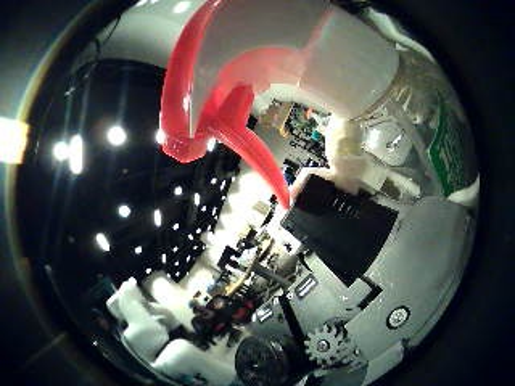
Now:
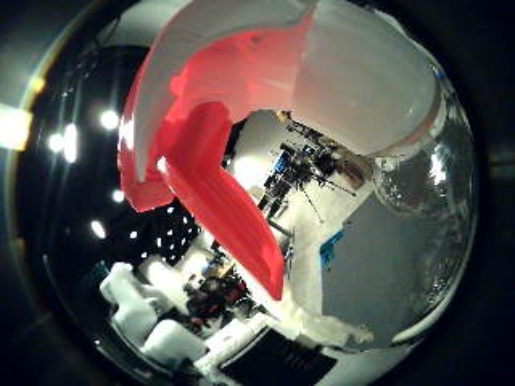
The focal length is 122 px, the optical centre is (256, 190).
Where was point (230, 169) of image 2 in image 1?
[236, 186]
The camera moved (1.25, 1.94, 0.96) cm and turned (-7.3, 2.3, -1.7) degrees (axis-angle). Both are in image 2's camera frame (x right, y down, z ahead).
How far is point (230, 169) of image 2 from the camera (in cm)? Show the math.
In image 1: (236, 186)
Lens distortion: small
Corrected for the turn = (236, 186) rotated by (7.3, -2.3, 1.7) degrees = (231, 170)
Shift in x = 231 - 230 = 1 px, too small to triangulate
Estimated depth ≈ 606.8 cm
